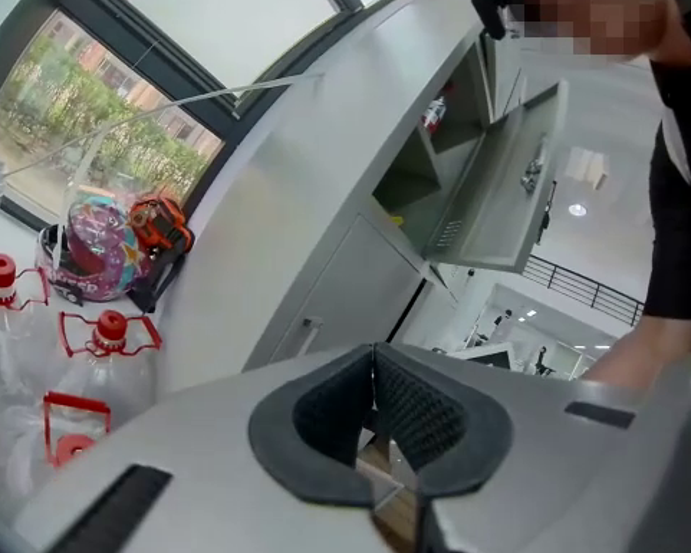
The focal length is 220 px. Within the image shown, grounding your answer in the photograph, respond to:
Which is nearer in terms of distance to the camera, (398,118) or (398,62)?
(398,118)

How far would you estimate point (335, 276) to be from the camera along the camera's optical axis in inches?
11.10

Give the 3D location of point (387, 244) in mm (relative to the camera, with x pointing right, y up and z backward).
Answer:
(64, 49, -328)

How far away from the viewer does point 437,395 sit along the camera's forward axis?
68mm

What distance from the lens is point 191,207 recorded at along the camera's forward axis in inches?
26.08

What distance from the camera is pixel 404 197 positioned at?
21.44 inches

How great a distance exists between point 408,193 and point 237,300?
48.0 centimetres

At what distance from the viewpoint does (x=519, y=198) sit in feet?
0.801

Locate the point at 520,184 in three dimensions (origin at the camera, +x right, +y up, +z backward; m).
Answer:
(0.265, 0.133, -0.246)

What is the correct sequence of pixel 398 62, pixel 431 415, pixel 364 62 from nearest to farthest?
pixel 431 415 < pixel 398 62 < pixel 364 62

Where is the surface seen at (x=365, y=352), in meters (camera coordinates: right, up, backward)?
(0.009, -0.037, -0.104)

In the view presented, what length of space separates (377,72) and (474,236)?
373 millimetres

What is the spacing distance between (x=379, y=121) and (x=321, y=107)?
22.2cm

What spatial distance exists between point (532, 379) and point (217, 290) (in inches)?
15.85

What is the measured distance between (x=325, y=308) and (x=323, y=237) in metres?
0.102

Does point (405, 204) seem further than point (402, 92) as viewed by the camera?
Yes

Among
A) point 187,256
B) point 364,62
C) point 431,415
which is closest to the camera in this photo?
point 431,415

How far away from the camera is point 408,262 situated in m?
0.401

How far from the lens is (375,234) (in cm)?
29.8

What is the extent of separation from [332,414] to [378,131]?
298 millimetres

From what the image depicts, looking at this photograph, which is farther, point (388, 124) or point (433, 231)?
point (433, 231)

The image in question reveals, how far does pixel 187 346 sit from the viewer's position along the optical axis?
1.193ft

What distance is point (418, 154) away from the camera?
41.2 centimetres
